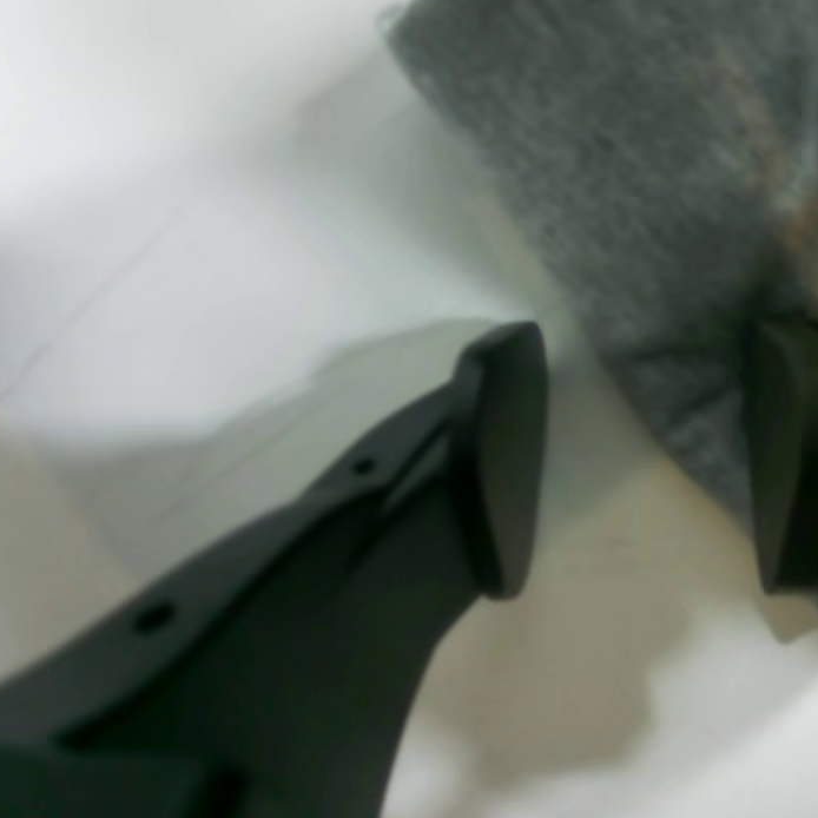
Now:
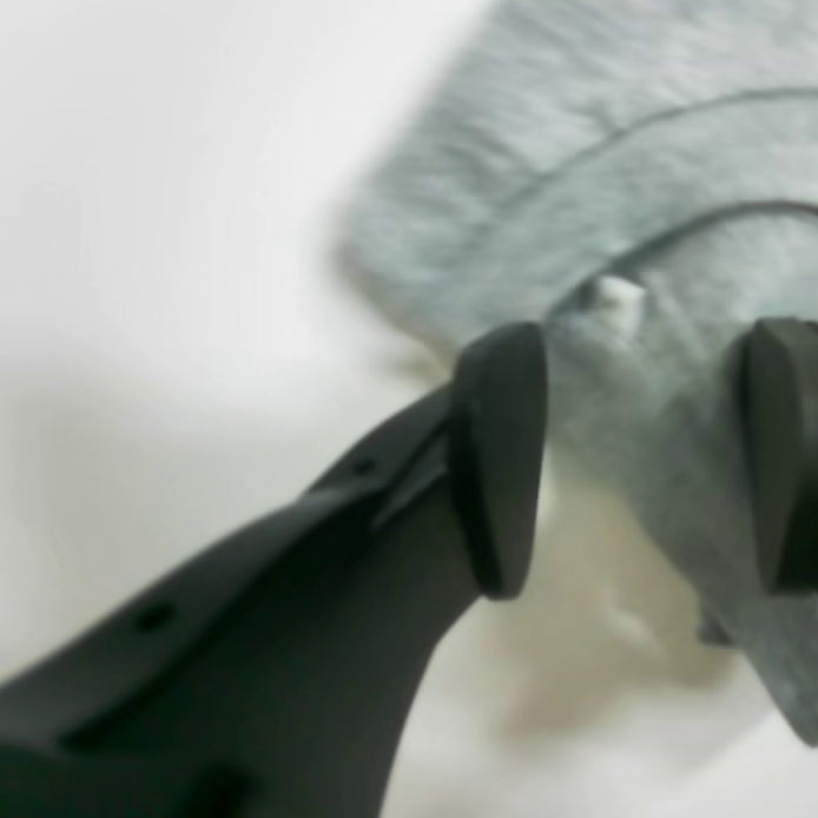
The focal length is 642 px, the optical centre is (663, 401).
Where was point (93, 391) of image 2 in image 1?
out of view
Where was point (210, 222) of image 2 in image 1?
out of view
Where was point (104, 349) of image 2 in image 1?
out of view
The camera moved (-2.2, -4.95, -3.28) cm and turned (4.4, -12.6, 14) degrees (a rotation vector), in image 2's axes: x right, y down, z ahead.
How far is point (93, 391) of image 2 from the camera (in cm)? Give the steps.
Same point in image 1: out of view, so can't triangulate
Estimated depth ~ 13.1 cm
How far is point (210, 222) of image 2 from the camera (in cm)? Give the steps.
Same point in image 1: out of view, so can't triangulate
Estimated depth ~ 13.1 cm
